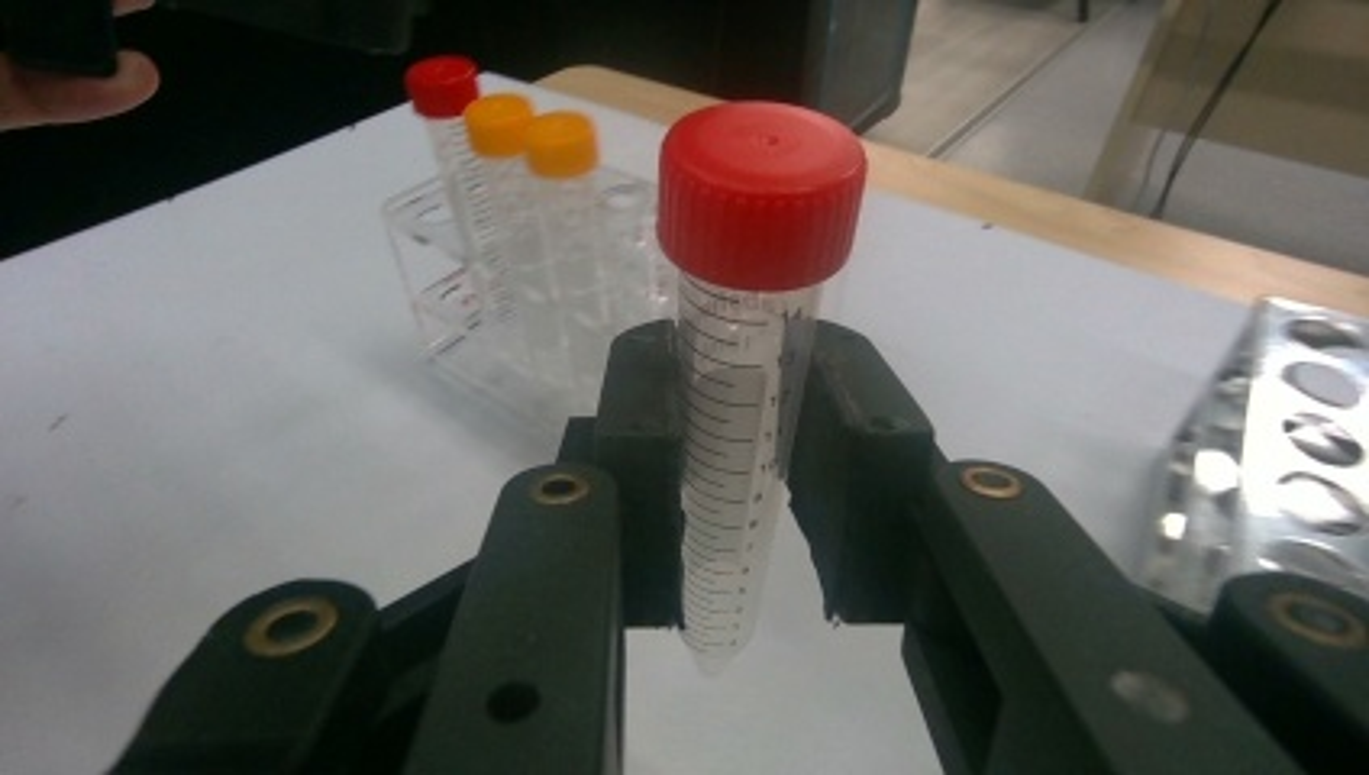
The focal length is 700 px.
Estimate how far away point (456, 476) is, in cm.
26.1
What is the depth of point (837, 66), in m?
1.58
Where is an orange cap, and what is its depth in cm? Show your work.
Position in the image: (563, 146)
Opposite edges: (527, 143), (595, 143)
Size in the image = 595 - 527 = 68 px
True size ~ 1.8 cm
Distance from the camera = focal length * true size / size in the image = 700 * 1.8 / 68 = 18.5 cm
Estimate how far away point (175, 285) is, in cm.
35.1
